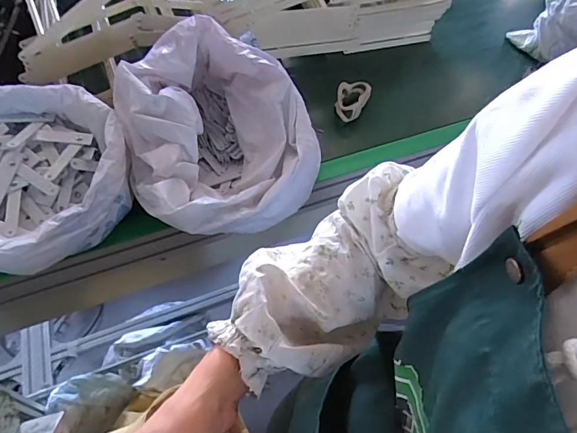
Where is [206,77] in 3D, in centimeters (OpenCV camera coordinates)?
(-16.5, -27.9, 84.0)

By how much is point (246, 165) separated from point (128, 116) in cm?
20.8

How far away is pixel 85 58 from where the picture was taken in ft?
2.819

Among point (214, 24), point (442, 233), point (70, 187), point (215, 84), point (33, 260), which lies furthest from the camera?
point (215, 84)

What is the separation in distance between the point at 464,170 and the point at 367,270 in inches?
5.92

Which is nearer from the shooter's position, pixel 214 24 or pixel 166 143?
pixel 166 143

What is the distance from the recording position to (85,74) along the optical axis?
0.892 metres

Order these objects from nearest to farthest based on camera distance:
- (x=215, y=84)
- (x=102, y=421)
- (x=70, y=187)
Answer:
(x=70, y=187) → (x=215, y=84) → (x=102, y=421)

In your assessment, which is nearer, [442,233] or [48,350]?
[442,233]

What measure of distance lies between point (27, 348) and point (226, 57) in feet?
3.596

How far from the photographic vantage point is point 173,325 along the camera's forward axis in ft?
4.344

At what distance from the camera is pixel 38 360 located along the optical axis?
4.111 ft

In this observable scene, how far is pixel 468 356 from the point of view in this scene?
22.3 cm

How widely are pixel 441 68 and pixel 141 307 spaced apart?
1187mm

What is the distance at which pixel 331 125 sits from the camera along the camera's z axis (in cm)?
105.8

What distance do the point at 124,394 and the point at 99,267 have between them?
0.722 meters

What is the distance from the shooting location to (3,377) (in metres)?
1.233

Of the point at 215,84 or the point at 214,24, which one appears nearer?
the point at 214,24

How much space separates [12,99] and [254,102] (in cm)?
38.1

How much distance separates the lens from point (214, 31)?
0.731 m

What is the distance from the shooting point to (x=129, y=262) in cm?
74.2

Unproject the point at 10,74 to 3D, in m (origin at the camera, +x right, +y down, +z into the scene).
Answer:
(-0.581, -0.297, 0.870)

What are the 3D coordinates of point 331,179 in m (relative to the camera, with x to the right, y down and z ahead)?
(0.079, -0.067, 0.764)
